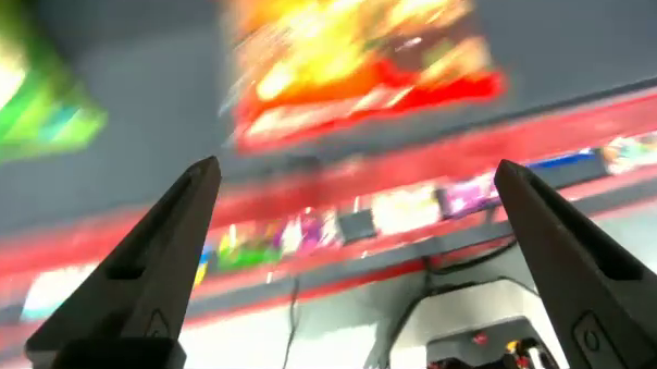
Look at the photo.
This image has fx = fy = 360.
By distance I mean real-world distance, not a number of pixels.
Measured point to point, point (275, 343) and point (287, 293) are 14.4 centimeters apart.
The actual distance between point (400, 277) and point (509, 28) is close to 86.6 centimeters.
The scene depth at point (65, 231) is 23.4 centimeters.
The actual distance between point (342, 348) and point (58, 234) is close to 90.7 centimeters.
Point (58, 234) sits 23.5 centimeters from the camera.
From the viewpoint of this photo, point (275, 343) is 102.5 centimeters away.
